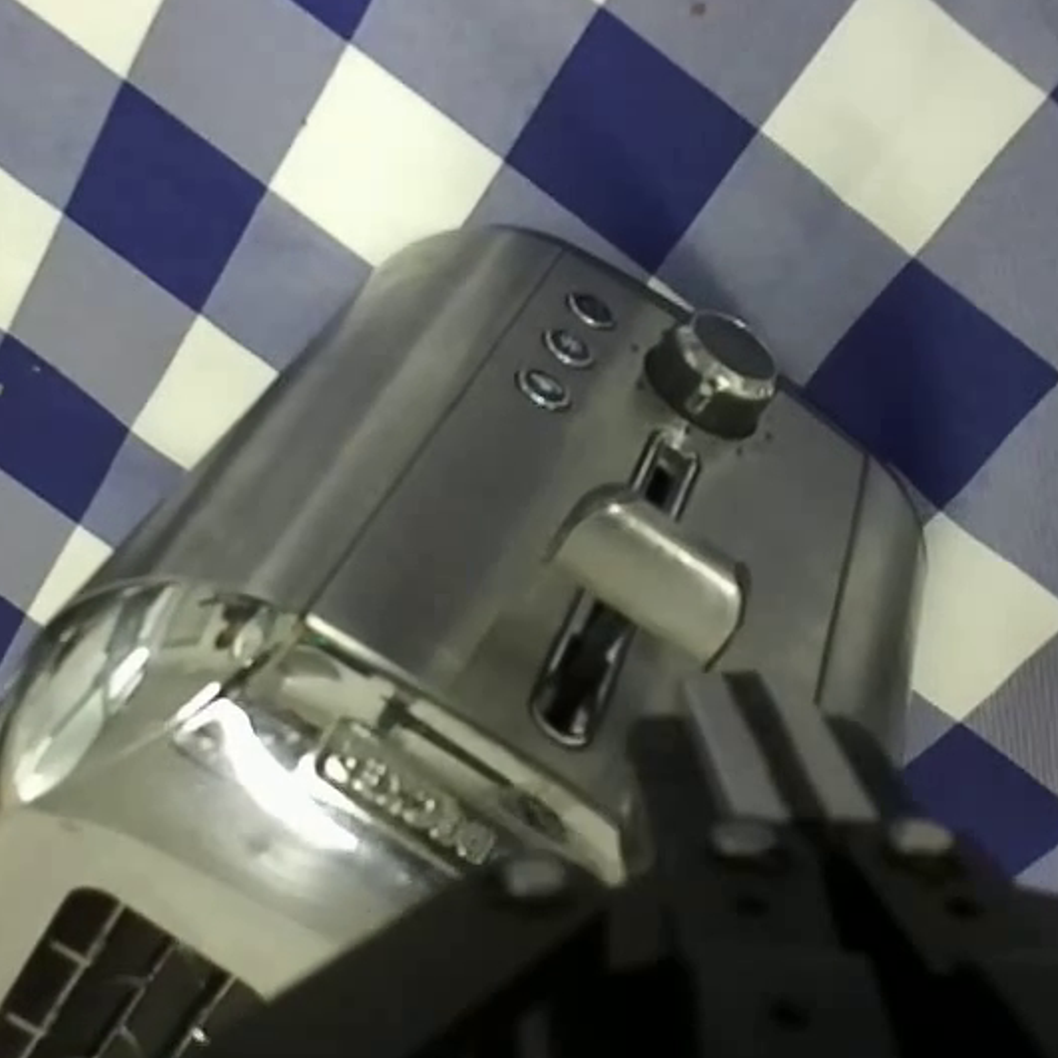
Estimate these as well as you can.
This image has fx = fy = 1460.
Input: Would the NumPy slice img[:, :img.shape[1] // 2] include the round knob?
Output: no
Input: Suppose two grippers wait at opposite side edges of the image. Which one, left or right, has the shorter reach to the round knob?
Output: right
